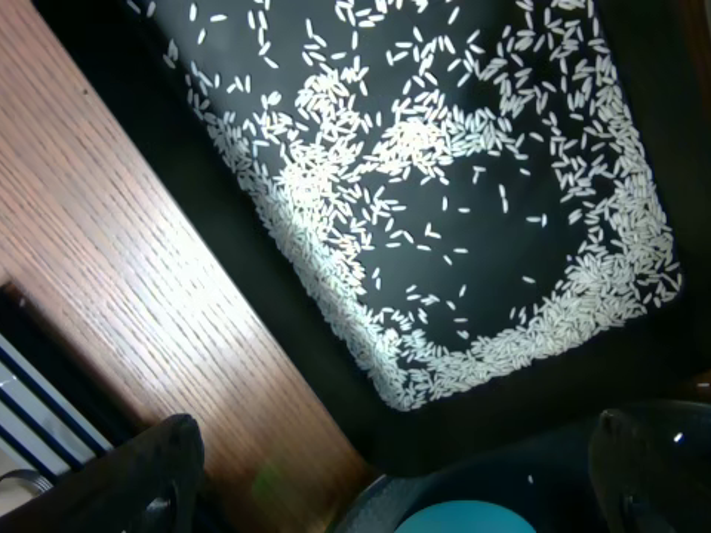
- Tell me how much farther the gripper must advance to line up with the black tray @ x=679, y=341.
- About 0.117 m along the axis.
- The black tray @ x=679, y=341 sits on which side of the fingers, left or right?
- My answer: right.
